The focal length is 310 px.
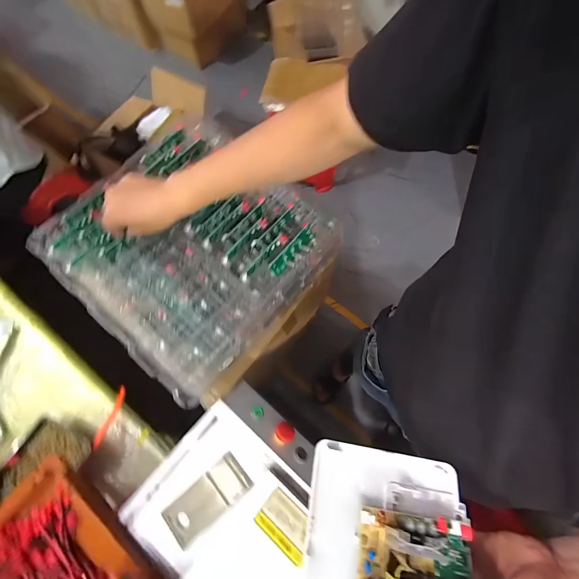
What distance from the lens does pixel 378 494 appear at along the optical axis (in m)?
0.265

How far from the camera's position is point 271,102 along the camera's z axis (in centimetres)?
130.0

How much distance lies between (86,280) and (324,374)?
1.021 m

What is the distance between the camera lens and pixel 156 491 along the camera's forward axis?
1.408 feet

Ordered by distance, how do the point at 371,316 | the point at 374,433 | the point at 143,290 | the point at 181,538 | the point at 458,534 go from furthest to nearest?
the point at 371,316, the point at 374,433, the point at 143,290, the point at 181,538, the point at 458,534

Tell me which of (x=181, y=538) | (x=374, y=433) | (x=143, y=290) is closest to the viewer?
(x=181, y=538)

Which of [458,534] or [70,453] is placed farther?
[70,453]

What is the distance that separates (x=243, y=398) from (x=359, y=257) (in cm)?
116.0

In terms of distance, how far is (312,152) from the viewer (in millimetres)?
379

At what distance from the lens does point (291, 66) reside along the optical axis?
1279 millimetres

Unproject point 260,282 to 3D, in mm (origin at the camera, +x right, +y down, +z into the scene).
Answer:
(-49, -11, 516)

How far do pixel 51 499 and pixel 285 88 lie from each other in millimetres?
1499

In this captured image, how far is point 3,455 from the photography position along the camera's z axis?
55.6 centimetres

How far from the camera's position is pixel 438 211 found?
1.479 metres

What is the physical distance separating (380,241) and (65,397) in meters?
1.357

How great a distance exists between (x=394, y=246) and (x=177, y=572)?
1.421 metres

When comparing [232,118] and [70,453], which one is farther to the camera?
[232,118]

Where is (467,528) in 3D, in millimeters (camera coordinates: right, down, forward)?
(143, 191, 245)

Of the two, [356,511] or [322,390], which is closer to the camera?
[356,511]

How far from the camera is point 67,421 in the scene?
1.891ft

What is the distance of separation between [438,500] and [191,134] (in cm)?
172.6

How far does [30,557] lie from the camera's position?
0.382m

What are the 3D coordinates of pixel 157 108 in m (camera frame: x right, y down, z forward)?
(-0.662, -0.909, 1.534)
